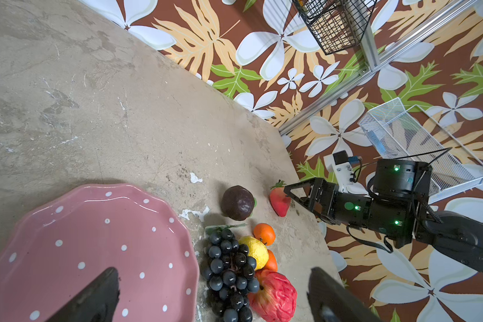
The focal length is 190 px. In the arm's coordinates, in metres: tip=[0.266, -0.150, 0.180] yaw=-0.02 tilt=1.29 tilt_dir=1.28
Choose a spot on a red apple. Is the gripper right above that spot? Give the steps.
Red apple: at (273, 302)
Where the gripper would land: (100, 314)
Offset right in the image ≈ 0.215 m
Offset up in the image ≈ 0.024 m
Image right, in the arm's axes = (cos(yaw), sin(yaw)) = (cos(-0.02), sin(-0.02)) = (1.000, -0.020)
Image up, in the arm's axes = (-sin(yaw), cos(yaw)) = (0.020, 1.000)
Move = offset right × image right + offset up × image up = 0.215 × (1.000, -0.020) + 0.024 × (0.020, 1.000) = (0.215, 0.020) m
Target = tip + move = (0.266, -0.150) + (0.215, 0.020) = (0.481, -0.130) m
Distance to move = √(0.215² + 0.020²) = 0.216 m
Lined up (within 0.02 m)? 0.216 ≥ 0.02, so no
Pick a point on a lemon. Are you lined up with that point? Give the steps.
Lemon: at (258, 249)
Where the gripper would land: (100, 314)
Offset right in the image ≈ 0.200 m
Offset up in the image ≈ 0.093 m
Image right, in the arm's axes = (cos(yaw), sin(yaw)) = (cos(-0.02), sin(-0.02)) = (1.000, -0.020)
Image up, in the arm's axes = (-sin(yaw), cos(yaw)) = (0.020, 1.000)
Move = offset right × image right + offset up × image up = 0.200 × (1.000, -0.020) + 0.093 × (0.020, 1.000) = (0.202, 0.089) m
Target = tip + move = (0.266, -0.150) + (0.202, 0.089) = (0.468, -0.061) m
Distance to move = √(0.202² + 0.089²) = 0.221 m
Lined up (within 0.02 m)? 0.221 ≥ 0.02, so no
